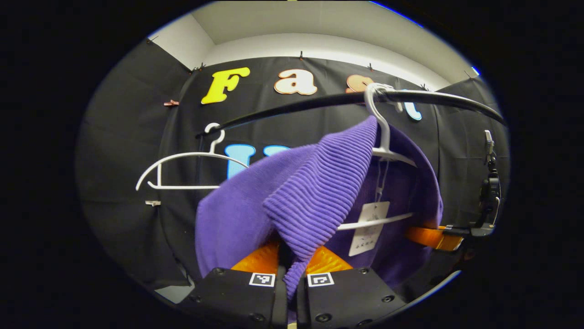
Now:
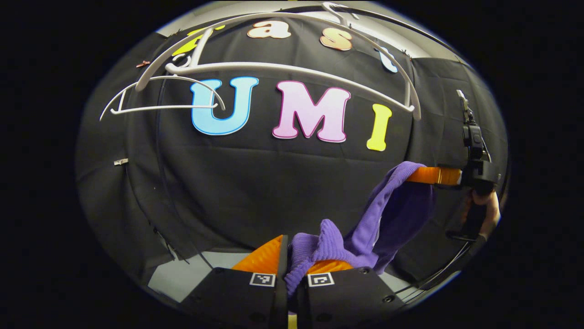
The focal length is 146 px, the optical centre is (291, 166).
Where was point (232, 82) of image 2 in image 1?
[265, 150]
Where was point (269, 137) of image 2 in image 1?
hidden
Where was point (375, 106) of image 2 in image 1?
hidden
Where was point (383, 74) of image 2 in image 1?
[408, 125]
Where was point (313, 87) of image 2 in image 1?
hidden
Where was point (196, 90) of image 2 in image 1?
[230, 150]
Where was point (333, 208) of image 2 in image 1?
hidden
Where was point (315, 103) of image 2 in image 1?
hidden
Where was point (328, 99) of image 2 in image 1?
hidden
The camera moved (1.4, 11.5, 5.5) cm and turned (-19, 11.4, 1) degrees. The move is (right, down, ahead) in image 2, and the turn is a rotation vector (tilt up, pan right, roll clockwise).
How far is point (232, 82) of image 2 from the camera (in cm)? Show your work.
Same point in image 1: (265, 150)
Lens distortion: too large to triangulate
Estimated depth ≈ 50.2 cm
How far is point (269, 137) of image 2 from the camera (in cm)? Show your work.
Same point in image 1: hidden, so can't triangulate
Estimated depth ≈ 60.3 cm
